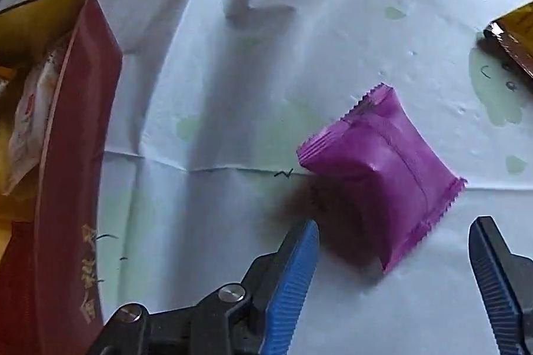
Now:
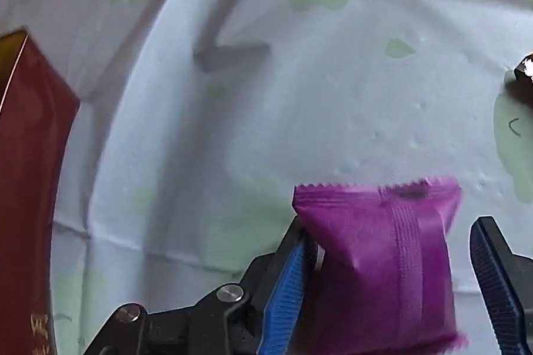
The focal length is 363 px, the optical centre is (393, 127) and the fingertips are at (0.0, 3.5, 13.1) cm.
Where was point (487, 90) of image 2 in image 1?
[462, 45]
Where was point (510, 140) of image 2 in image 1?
[482, 81]
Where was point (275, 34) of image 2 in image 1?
[297, 0]
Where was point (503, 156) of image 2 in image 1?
[478, 91]
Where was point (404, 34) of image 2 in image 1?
[397, 3]
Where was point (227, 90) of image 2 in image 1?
[262, 40]
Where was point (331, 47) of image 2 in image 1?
[342, 10]
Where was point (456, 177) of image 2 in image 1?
[441, 104]
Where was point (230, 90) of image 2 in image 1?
[265, 40]
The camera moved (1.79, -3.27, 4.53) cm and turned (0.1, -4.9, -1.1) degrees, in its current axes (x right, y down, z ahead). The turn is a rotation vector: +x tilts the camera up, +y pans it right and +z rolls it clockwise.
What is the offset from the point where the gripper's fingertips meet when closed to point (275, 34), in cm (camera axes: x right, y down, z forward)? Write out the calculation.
In image 1: (297, 0)
Lens distortion: large, but it has little effect on this depth
Corrected for the turn = (297, 0) rotated by (-0.1, 4.9, 1.1) degrees = (332, 2)
Shift in x = 332 - 275 = 57 px
Pixels from centre = 332 - 393 = -61 px
Depth = (focal length * move right - pixels from centre * move ahead) / shift = (363 * 1.79 - (-61) * 4.53) / 57 = (649.77 - (-276.33)) / 57 = 926.1 / 57 = 16.2 cm
Right of the camera ≈ -5.6 cm
Down from the camera ≈ -4.4 cm
From the fingertips = (right, down, depth) - fingertips = (-5.6, -4.4, 16.2) - (0.0, 3.5, 13.1) = (-5.6, -7.9, 3.1) cm
If I closed now, would that point be between the fingertips? no
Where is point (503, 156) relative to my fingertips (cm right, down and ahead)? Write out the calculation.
In image 1: (478, 91)
Lens distortion: small
Corrected for the turn = (478, 91) rotated by (-0.1, 4.9, 1.1) degrees = (512, 93)
Shift in y = 93 - 156 = -63 px
Pixels from centre = 93 - 127 = -34 px
Depth = (focal length * move down - pixels from centre * move ahead) / shift = (363 * (-3.27) - (-34) * 4.53) / (-63) = (-1187.01 - (-154.02)) / (-63) = -1032.99 / (-63) = 16.4 cm
Right of the camera ≈ 5.2 cm
Down from the camera ≈ 1.4 cm
From the fingertips = (right, down, depth) - fingertips = (5.2, 1.4, 16.4) - (0.0, 3.5, 13.1) = (5.2, -2.1, 3.3) cm
If I closed now, would that point be between the fingertips? no
